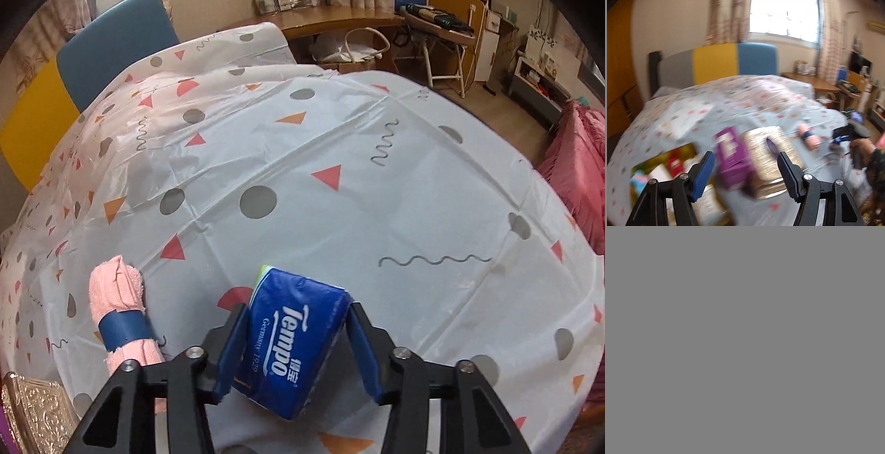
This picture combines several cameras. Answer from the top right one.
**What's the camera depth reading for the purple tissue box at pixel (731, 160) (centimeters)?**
around 20.2 centimetres

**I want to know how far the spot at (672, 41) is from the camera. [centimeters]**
around 89.3 centimetres

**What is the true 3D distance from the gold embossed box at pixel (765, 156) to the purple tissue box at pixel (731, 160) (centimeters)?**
around 8.0 centimetres

